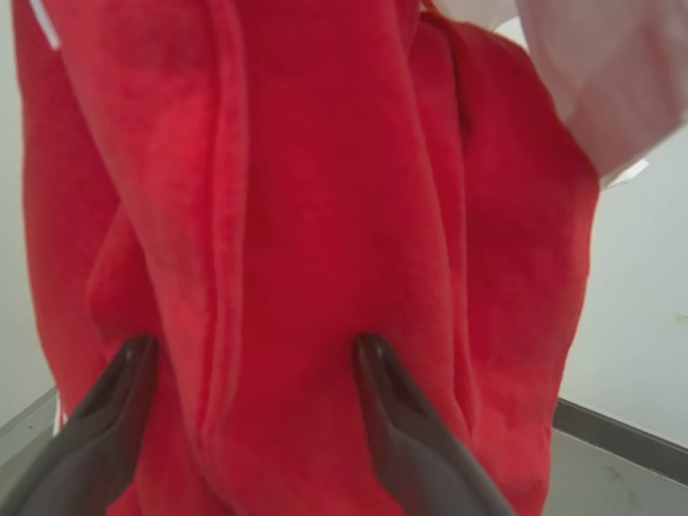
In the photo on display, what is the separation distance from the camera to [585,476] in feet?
2.001

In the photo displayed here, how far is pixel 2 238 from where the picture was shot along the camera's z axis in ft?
1.747

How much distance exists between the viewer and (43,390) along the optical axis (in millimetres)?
613

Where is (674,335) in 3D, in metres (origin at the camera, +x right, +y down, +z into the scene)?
(0.325, 0.079, 0.527)

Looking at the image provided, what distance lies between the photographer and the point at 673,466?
581mm

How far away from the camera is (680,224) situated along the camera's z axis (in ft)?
1.585

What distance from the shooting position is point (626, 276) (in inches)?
20.89

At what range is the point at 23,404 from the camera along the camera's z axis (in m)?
0.593

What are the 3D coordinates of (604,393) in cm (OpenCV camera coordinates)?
(30.1, 15.8, 60.2)

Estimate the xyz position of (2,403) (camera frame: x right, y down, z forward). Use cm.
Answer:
(-43.5, 18.1, 56.5)

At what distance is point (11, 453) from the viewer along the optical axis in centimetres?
56.7

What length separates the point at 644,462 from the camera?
603mm
